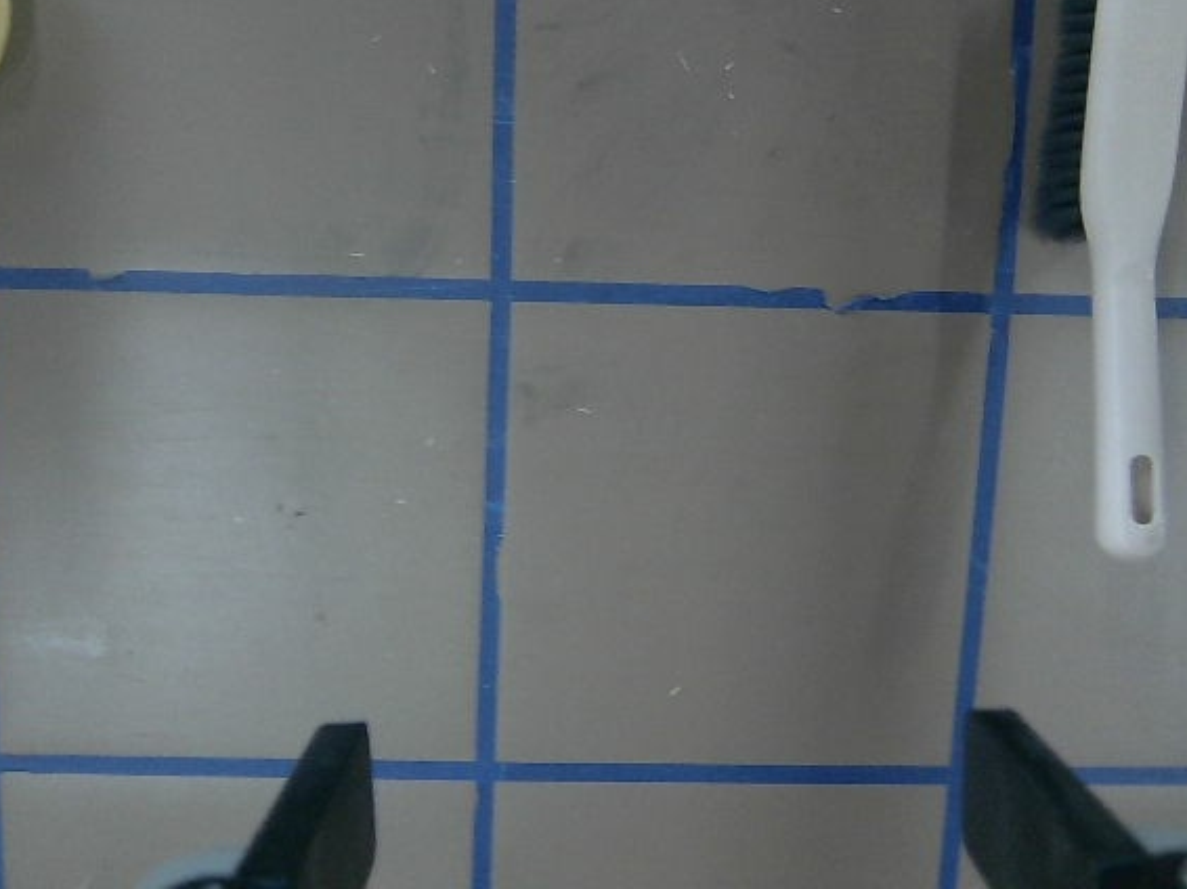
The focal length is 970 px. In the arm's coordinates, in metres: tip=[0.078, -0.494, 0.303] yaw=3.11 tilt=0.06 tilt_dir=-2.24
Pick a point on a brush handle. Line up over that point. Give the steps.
Brush handle: pixel (1131, 460)
Spot straight below the gripper: (597, 472)
Offset right in the image ≈ 0.214 m
Offset up in the image ≈ 0.011 m
Image right, in the arm's axes = (cos(yaw), sin(yaw)) = (cos(3.11), sin(3.11)) = (-1.000, 0.032)
Image up, in the arm's axes = (-sin(yaw), cos(yaw)) = (-0.032, -1.000)
Move = offset right × image right + offset up × image up = 0.214 × (-1.000, 0.032) + 0.011 × (-0.032, -1.000) = (-0.214, -0.004) m
Goal = tip + move = (0.078, -0.494) + (-0.214, -0.004) = (-0.136, -0.498) m
Length of the move = √((-0.214)² + (-0.004)²) = 0.214 m
Already lined up (within 0.02 m)? 0.214 ≥ 0.02, so no
